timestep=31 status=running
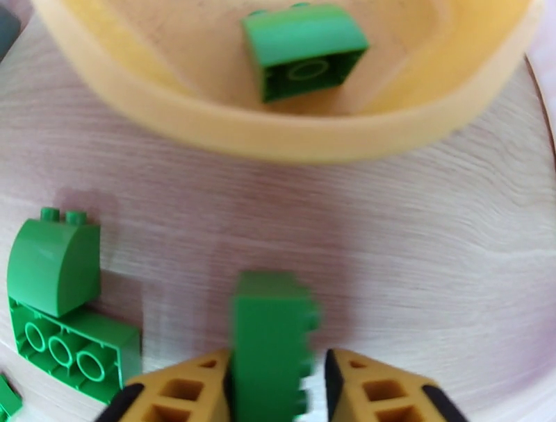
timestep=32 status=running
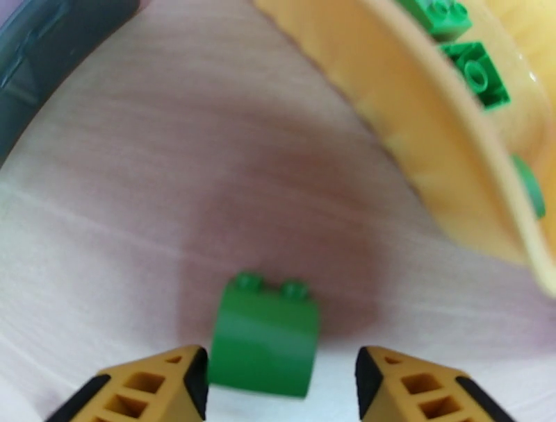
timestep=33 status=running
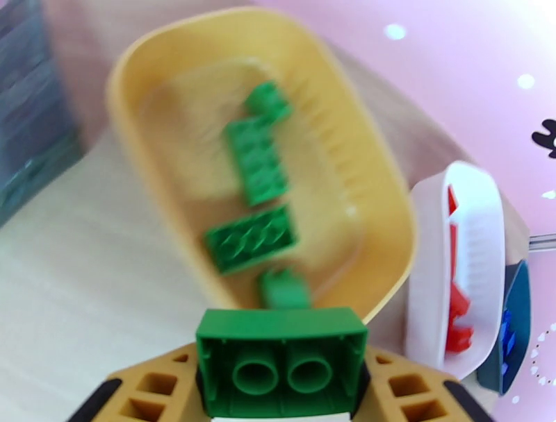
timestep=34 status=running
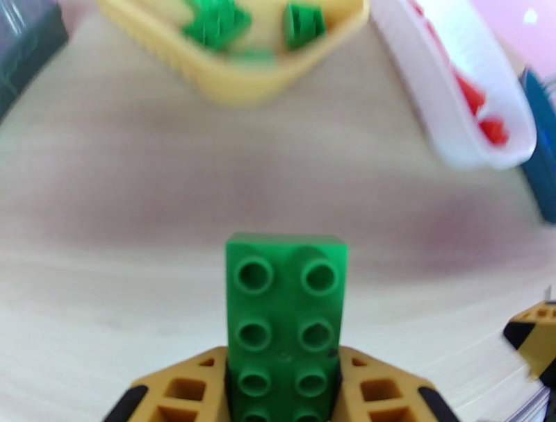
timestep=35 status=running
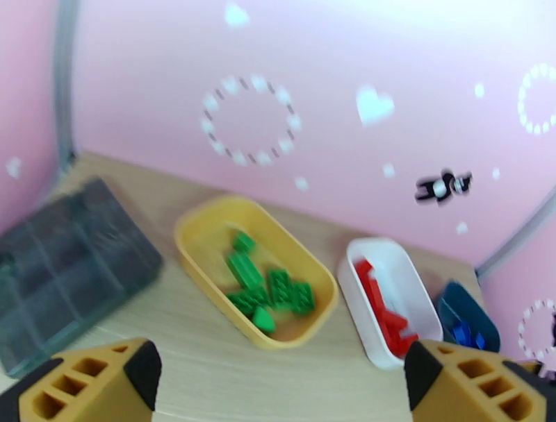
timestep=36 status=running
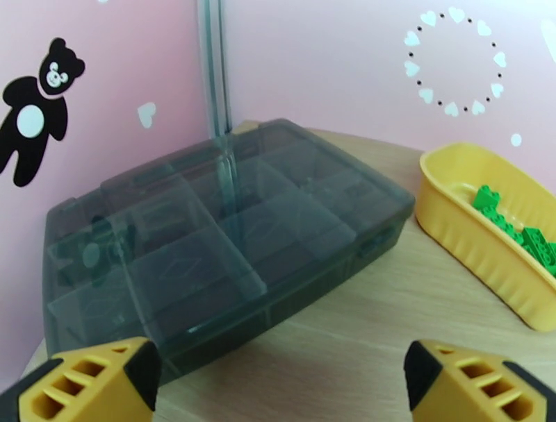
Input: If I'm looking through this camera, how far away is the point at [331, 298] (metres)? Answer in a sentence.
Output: The point at [331, 298] appears at a camera distance of 0.221 meters.
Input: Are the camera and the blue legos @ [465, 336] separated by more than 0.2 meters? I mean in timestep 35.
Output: Yes
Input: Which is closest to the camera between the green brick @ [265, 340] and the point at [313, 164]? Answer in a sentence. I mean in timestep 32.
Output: Of the green brick @ [265, 340] and the point at [313, 164], the lower depth value goes to the green brick @ [265, 340].
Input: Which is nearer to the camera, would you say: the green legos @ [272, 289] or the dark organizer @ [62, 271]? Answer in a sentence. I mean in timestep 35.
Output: Depth-wise, of the green legos @ [272, 289] and the dark organizer @ [62, 271], the nearer is the dark organizer.
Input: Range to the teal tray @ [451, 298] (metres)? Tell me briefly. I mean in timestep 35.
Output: The depth at the teal tray @ [451, 298] is 0.579 meters.
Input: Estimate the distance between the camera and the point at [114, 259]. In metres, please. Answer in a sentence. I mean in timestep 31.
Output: The distance between the lens and the point at [114, 259] is 0.099 meters.
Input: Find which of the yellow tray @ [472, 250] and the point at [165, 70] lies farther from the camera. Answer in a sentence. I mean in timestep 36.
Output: Between the yellow tray @ [472, 250] and the point at [165, 70], the more distant from the lens is the point at [165, 70].
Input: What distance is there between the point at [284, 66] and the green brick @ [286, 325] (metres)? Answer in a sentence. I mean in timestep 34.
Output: The distance separating the point at [284, 66] and the green brick @ [286, 325] is roughly 0.134 meters.
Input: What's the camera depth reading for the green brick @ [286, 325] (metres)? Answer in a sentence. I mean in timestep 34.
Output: From the lens, the green brick @ [286, 325] is about 0.075 meters away.
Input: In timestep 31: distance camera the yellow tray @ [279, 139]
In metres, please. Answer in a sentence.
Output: The distance between the lens and the yellow tray @ [279, 139] is 0.035 meters.
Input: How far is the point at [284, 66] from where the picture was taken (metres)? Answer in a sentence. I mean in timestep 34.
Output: The distance from the camera to the point at [284, 66] is 0.147 meters.
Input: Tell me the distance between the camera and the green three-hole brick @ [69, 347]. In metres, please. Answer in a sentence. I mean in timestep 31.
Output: The distance from the camera to the green three-hole brick @ [69, 347] comes out to 0.078 meters.
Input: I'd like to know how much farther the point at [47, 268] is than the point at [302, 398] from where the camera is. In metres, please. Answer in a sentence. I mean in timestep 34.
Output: Seen from the camera, the point at [47, 268] lies further off than the point at [302, 398] by about 0.084 meters.
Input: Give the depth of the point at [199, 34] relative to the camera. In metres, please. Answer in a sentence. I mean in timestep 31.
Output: Looking through the camera, the point at [199, 34] is about 0.095 meters away.
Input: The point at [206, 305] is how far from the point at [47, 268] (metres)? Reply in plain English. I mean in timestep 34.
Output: Straight-line distance, the point at [47, 268] to the point at [206, 305]: 0.128 meters.
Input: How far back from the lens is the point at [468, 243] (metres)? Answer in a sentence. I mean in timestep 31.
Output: In camera coordinates, the point at [468, 243] has a depth of 0.107 meters.
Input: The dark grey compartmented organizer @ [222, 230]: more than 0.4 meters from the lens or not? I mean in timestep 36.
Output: No
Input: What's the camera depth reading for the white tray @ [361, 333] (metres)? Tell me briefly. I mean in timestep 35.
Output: The depth at the white tray @ [361, 333] is 0.451 meters.
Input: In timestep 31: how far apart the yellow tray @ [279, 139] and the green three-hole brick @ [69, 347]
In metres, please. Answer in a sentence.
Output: The actual distance between the yellow tray @ [279, 139] and the green three-hole brick @ [69, 347] is close to 0.107 meters.
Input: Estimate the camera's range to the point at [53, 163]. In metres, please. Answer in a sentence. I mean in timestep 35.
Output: The z-distance from the camera to the point at [53, 163] is 0.450 meters.
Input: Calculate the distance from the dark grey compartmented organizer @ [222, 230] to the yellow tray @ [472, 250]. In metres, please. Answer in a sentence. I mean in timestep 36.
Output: The vector from the dark grey compartmented organizer @ [222, 230] to the yellow tray @ [472, 250] has a length of 0.214 meters.
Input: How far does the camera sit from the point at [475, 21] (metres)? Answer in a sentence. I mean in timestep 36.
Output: Seen from the camera, the point at [475, 21] lies at a depth of 0.255 meters.
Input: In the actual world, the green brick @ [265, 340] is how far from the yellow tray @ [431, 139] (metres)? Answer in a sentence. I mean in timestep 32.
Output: In the real scene, the green brick @ [265, 340] and the yellow tray @ [431, 139] are separated by 0.072 meters, point to point.
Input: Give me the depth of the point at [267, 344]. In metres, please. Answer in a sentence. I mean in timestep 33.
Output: The point at [267, 344] has a depth from the camera of 0.076 meters.
